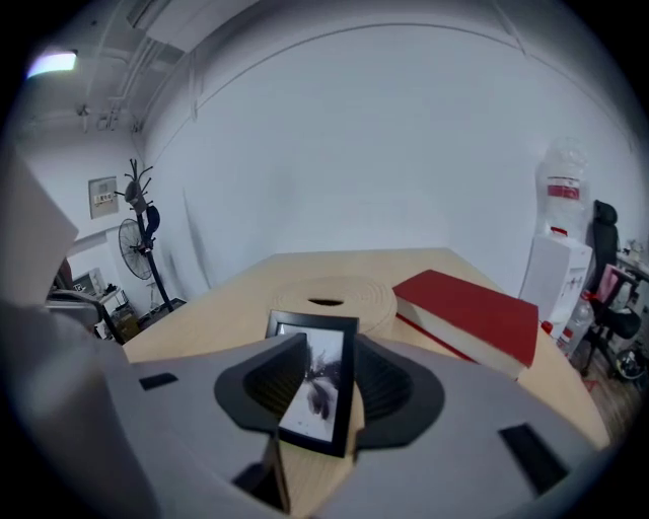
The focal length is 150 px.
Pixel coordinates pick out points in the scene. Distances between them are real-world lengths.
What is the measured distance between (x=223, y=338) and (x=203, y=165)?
132.6cm

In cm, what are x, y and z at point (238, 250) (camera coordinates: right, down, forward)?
(-64.5, -8.5, 108.4)

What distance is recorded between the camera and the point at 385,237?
0.742 m

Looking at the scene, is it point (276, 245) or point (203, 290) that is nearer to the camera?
point (276, 245)

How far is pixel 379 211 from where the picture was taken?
2.312 feet

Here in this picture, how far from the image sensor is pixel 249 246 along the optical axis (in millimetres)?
1036

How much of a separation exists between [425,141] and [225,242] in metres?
1.445

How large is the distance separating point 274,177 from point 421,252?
895mm

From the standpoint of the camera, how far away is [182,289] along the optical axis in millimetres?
1762

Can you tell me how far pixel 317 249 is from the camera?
882mm

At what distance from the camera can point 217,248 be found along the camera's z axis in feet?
3.811

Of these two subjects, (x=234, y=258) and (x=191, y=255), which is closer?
(x=234, y=258)

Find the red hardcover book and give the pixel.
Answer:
(472, 315)

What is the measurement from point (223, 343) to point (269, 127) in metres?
1.066

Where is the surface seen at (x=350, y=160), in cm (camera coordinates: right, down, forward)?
(13.6, -49.5, 65.6)

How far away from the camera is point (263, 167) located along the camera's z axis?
2.606ft

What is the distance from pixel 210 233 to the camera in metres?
1.130

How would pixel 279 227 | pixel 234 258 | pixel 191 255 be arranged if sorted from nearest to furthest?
pixel 279 227 → pixel 234 258 → pixel 191 255

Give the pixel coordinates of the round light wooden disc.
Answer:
[330,295]
